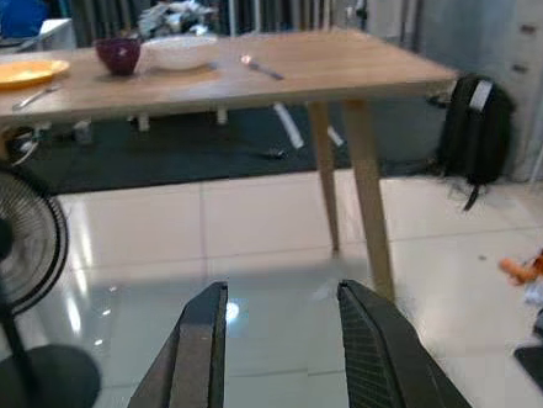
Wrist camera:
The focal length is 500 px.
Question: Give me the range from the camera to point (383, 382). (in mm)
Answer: 77

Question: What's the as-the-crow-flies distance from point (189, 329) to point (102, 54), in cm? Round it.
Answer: 91

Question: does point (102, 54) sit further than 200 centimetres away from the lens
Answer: no

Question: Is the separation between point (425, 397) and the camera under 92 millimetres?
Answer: yes

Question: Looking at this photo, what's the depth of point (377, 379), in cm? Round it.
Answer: 8

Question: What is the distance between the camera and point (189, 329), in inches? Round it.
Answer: 3

